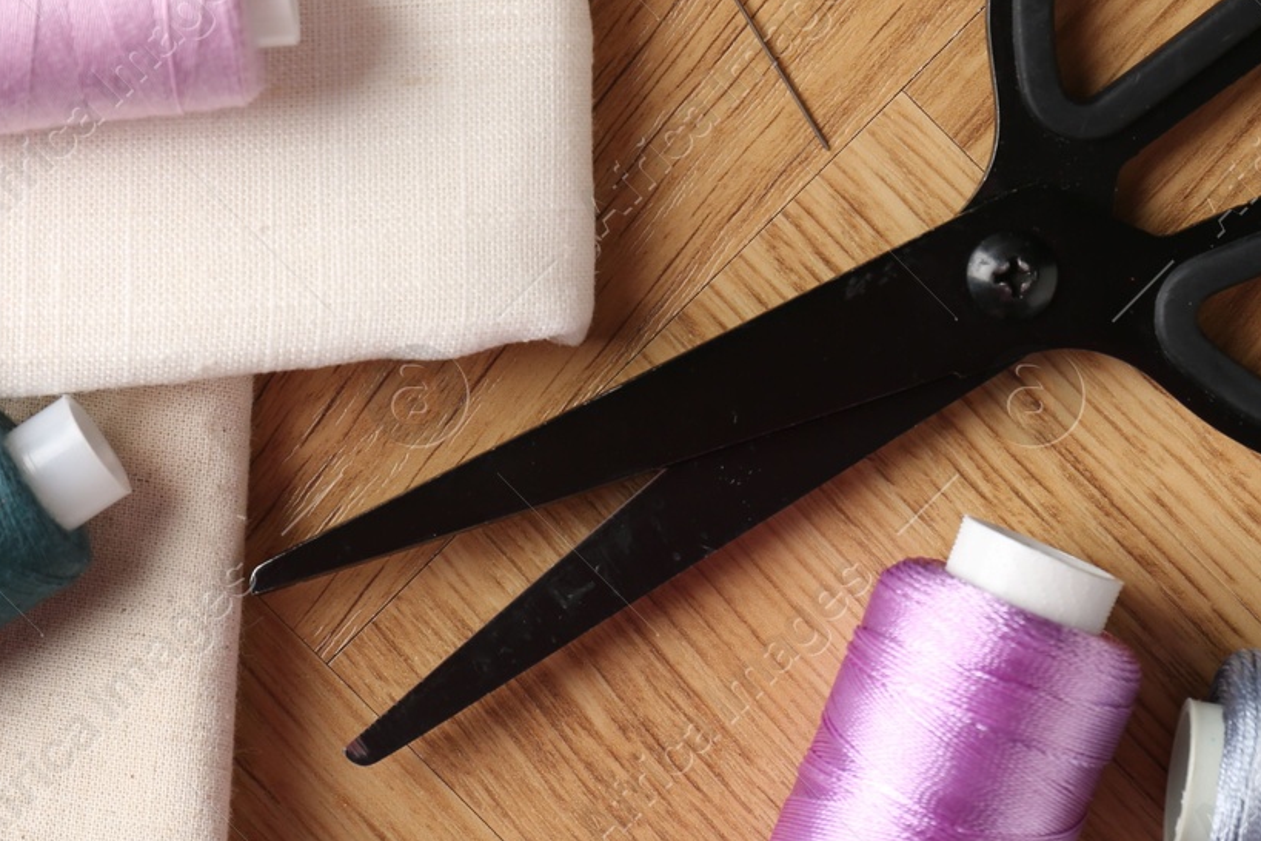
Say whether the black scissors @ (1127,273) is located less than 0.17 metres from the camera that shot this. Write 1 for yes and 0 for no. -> 0
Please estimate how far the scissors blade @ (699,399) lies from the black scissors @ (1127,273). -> 0.047 metres
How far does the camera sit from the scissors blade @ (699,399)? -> 0.268 metres
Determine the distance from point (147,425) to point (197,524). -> 0.012 metres
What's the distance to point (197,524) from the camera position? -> 0.277 metres
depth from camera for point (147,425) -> 0.278 metres
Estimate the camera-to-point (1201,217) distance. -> 0.279 metres
